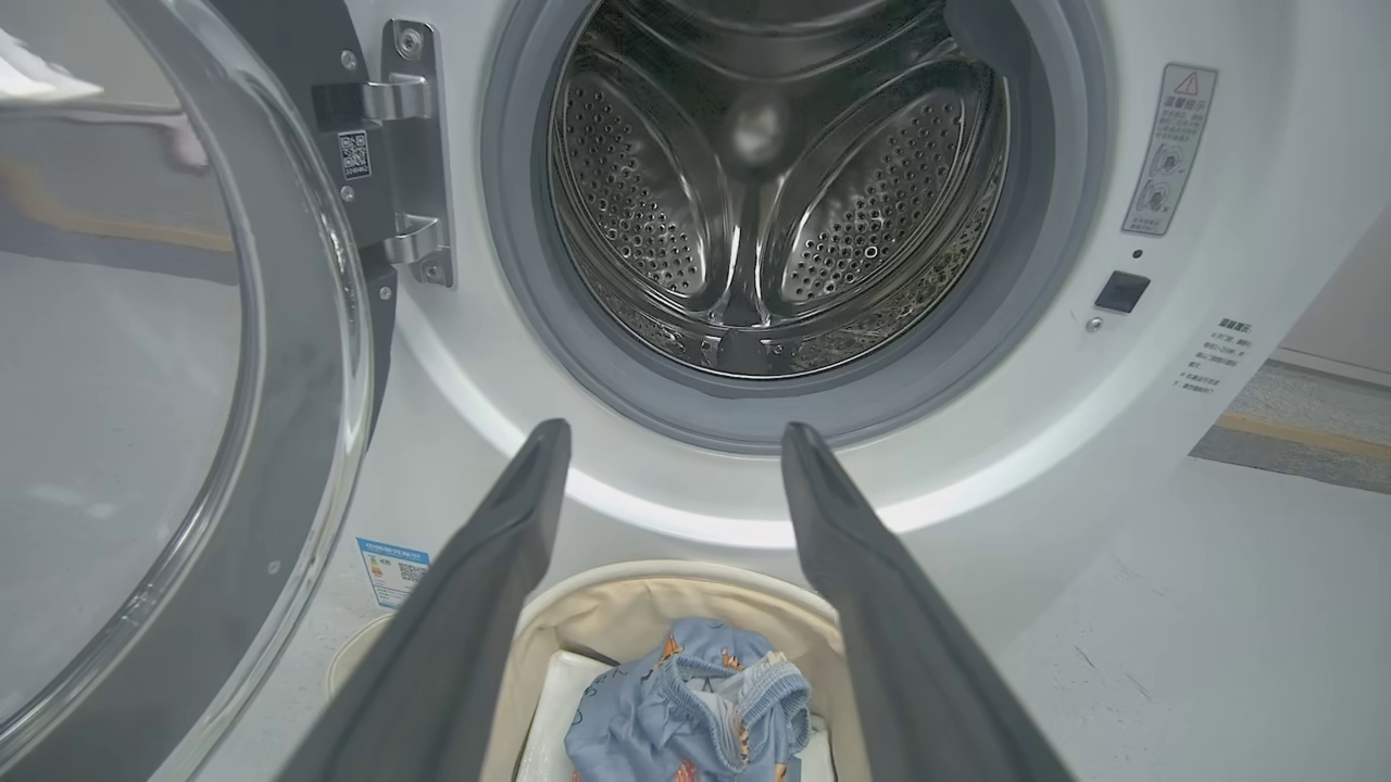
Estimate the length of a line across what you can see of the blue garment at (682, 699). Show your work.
Physical span ≈ 15.7 cm
Edge pixels: (581, 699), (809, 699)
Span in pixels = 809 - 581 = 228 px
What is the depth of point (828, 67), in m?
0.532
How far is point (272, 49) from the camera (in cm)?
18.0
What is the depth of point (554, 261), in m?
0.336
